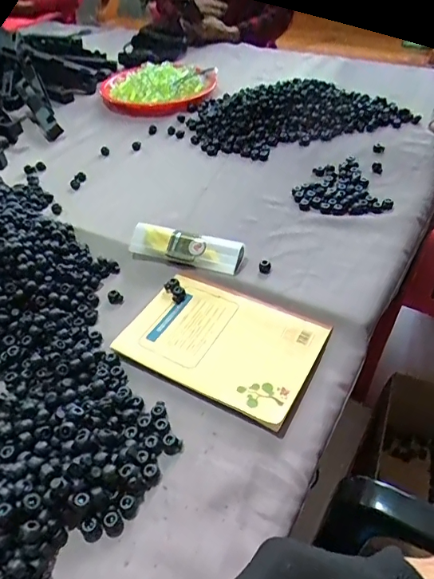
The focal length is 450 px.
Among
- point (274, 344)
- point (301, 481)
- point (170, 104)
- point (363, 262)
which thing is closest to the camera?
point (301, 481)

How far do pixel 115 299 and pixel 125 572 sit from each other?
1.030 feet

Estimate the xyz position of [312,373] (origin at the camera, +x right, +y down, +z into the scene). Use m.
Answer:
(0.099, 0.087, 0.470)

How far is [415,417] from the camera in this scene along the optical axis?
35.48 inches

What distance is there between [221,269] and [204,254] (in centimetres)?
3.5

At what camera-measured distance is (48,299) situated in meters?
0.551

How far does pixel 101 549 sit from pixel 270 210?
0.496 m

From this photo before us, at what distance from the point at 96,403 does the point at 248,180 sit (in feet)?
1.510

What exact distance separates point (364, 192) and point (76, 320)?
1.506 ft

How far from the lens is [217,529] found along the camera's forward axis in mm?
372

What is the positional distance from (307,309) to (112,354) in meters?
0.229

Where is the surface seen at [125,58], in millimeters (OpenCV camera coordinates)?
(-265, -671, 1315)

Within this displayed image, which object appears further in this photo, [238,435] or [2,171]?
[2,171]

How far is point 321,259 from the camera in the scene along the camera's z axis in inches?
23.00

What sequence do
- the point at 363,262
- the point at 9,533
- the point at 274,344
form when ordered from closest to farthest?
the point at 9,533 → the point at 274,344 → the point at 363,262

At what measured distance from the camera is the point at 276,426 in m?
0.430

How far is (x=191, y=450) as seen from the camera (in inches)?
16.68

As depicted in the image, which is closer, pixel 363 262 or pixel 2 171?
pixel 363 262

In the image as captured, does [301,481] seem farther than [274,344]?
No

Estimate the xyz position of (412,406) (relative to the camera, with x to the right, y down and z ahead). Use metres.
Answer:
(0.381, 0.227, 0.881)

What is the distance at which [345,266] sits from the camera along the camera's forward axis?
0.578m

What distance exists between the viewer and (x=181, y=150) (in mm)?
856

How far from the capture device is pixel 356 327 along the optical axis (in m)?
0.507
